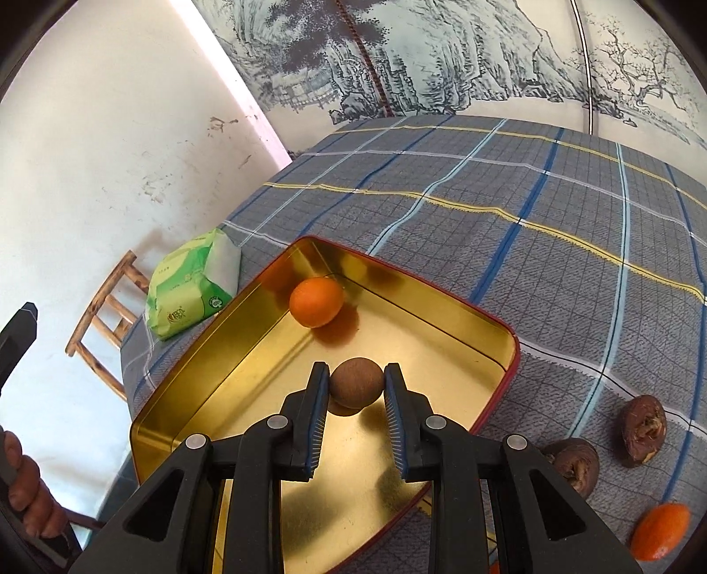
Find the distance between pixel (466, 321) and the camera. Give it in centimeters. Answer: About 13.4 cm from the camera.
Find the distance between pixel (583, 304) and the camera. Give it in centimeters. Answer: About 13.8 cm from the camera.
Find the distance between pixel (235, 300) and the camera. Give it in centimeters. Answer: About 19.1 cm from the camera.
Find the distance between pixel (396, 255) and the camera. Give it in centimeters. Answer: About 23.0 cm from the camera.
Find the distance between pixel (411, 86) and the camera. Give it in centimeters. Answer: About 48.6 cm from the camera.
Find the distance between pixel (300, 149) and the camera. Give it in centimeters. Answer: About 88.0 cm from the camera.
